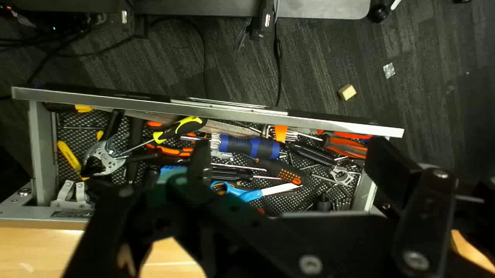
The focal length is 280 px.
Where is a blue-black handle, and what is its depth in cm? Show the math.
Position in the image: (249, 147)
Edge pixels: (219, 140), (280, 151)
Span in the image = sqrt((280 - 219)^2 + (151 - 140)^2) = 62 px
True span: about 11.8 cm
Distance from the camera = focal length * true span / span in the image = 280 * 11.8 / 62 = 53.3 cm
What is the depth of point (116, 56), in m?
1.166
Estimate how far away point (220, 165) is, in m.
0.550
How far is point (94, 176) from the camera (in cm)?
51.0
